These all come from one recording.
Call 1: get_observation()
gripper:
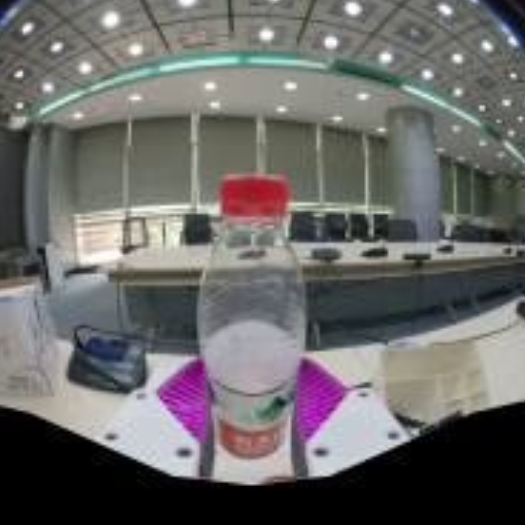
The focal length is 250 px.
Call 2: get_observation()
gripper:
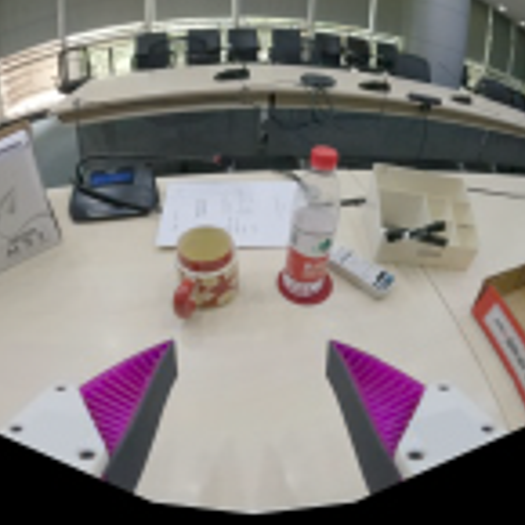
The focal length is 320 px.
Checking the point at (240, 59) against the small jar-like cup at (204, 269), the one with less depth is the small jar-like cup at (204, 269).
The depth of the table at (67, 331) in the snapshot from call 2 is 0.4 m.
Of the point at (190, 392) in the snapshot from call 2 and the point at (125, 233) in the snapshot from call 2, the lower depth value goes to the point at (190, 392) in the snapshot from call 2.
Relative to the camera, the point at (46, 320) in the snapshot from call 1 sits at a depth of 0.4 m.
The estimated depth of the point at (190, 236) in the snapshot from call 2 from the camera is 0.4 m.
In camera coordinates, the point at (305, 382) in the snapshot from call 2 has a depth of 0.4 m.
